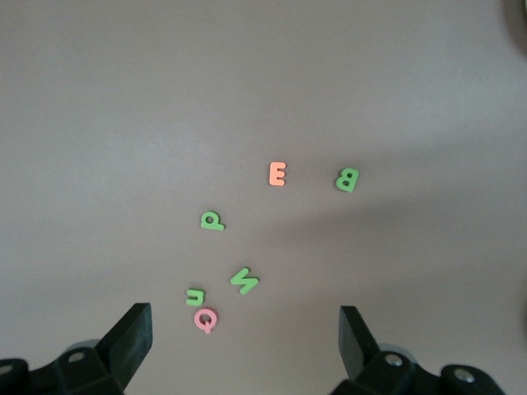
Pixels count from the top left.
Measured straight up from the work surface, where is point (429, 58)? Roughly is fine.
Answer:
0 millimetres.
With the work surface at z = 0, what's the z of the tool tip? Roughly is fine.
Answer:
296 millimetres.
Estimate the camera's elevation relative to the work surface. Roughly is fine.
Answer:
450 millimetres.
